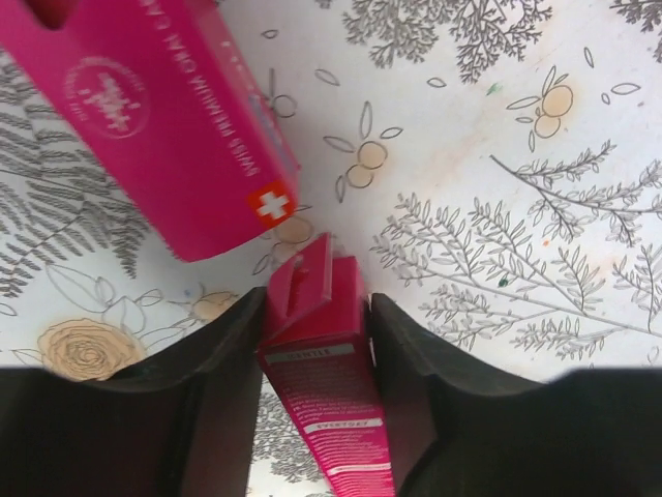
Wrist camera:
Point to a magenta-red toothpaste carton, then give the depth in centimeters.
Answer:
(321,404), 13.2 centimetres
